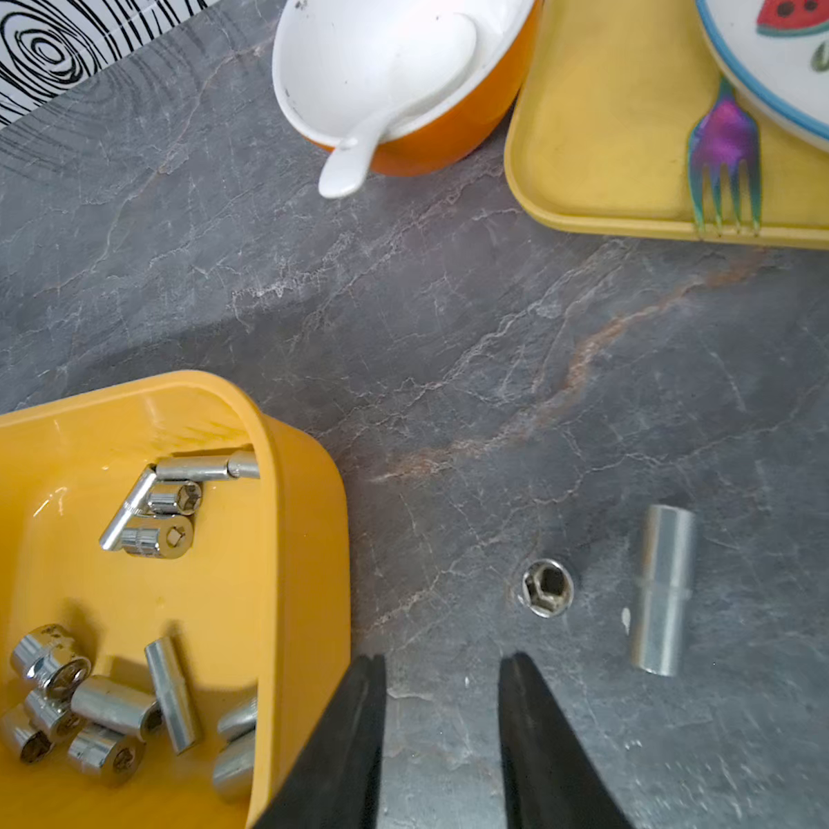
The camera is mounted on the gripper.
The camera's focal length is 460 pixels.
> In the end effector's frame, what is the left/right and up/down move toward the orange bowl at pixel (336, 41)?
5.0 centimeters to the left, then 13.6 centimeters up
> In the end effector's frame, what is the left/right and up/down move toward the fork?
10.5 centimeters to the right, then 9.5 centimeters up
